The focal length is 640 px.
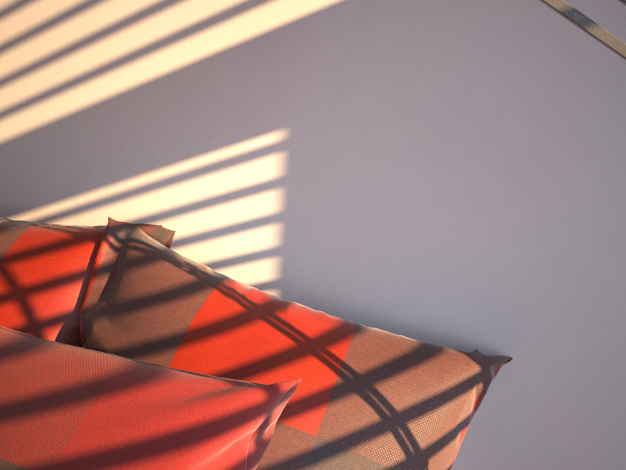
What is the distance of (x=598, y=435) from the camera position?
111 cm

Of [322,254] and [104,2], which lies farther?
[104,2]

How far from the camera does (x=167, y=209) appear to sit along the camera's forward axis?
4.58 feet

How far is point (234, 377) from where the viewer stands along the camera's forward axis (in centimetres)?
98

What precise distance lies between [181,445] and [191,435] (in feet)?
0.05

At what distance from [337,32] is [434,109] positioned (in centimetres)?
22

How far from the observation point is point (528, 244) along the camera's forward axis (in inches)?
43.4

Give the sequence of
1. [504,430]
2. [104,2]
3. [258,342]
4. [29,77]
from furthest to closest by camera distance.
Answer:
[29,77]
[104,2]
[504,430]
[258,342]

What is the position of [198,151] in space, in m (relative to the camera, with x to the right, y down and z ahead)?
(-0.24, -0.17, 1.33)

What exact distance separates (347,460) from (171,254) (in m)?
0.50

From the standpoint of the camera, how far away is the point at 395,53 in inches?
44.7

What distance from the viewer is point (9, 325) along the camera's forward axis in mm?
1156

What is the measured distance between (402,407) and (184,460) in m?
0.38

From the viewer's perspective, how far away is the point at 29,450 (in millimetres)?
797

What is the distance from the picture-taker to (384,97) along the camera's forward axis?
1156 millimetres

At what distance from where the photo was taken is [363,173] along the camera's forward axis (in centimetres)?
120

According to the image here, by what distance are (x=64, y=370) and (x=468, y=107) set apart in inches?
30.1

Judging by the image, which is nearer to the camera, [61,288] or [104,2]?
[61,288]

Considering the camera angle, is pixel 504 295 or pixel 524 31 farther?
pixel 504 295

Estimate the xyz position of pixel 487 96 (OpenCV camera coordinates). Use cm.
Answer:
(29, -23, 109)

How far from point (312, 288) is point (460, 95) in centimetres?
46

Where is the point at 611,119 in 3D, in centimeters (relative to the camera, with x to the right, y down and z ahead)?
(47, -18, 102)

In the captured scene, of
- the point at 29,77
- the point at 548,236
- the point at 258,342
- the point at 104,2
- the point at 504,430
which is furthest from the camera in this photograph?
the point at 29,77
